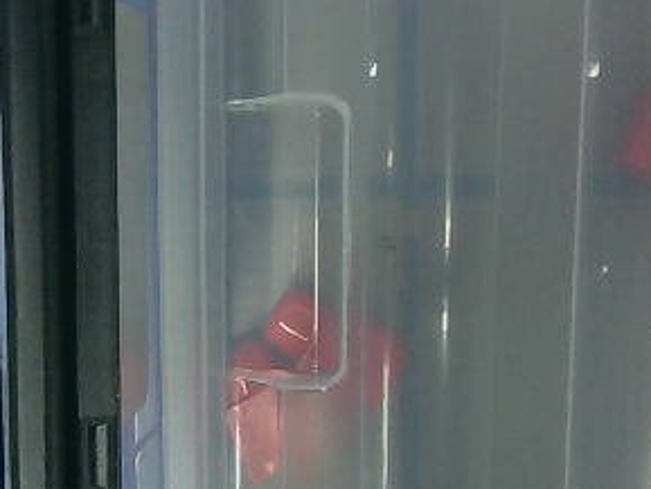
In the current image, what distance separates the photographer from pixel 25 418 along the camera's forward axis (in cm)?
30.0

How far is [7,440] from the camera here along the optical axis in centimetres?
30.3

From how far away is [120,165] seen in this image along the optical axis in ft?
0.99

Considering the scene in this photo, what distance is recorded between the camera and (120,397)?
1.021 ft

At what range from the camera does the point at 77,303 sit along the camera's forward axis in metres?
0.30

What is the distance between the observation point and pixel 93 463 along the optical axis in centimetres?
30.9

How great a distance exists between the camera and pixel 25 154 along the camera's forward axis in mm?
293

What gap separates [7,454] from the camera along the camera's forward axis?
0.30 m
